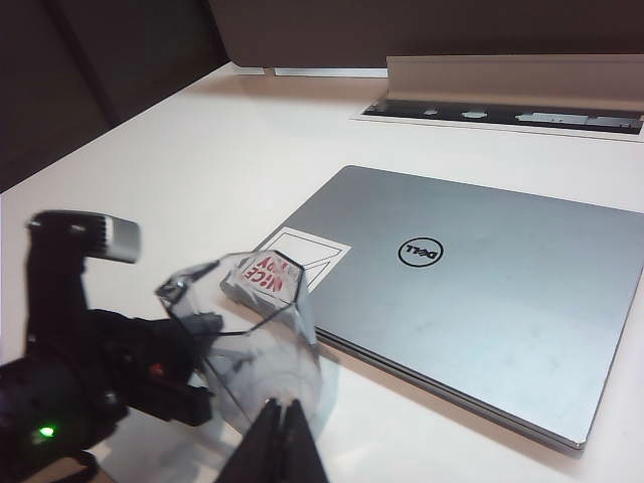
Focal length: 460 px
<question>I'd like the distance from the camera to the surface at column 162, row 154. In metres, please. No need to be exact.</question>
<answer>~0.78 m.</answer>
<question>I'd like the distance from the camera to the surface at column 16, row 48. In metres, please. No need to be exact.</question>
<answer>~2.17 m.</answer>
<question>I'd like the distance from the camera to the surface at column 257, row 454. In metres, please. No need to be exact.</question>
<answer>~0.08 m.</answer>
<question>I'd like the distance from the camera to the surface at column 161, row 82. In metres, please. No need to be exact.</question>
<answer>~2.80 m.</answer>
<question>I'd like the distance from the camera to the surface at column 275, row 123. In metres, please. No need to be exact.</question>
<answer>~0.78 m.</answer>
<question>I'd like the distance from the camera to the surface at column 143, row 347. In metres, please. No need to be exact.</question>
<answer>~0.25 m.</answer>
